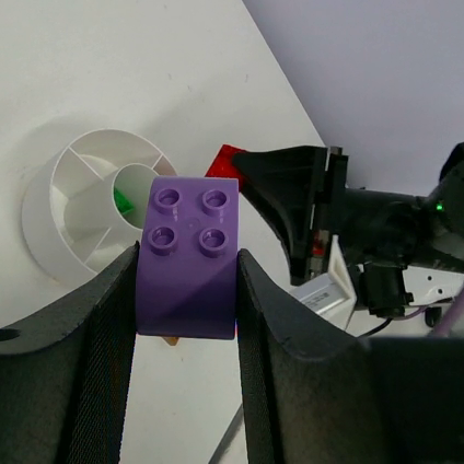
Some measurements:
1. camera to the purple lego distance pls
0.134 meters
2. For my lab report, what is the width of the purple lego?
0.031 meters
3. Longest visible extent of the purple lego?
0.056 meters
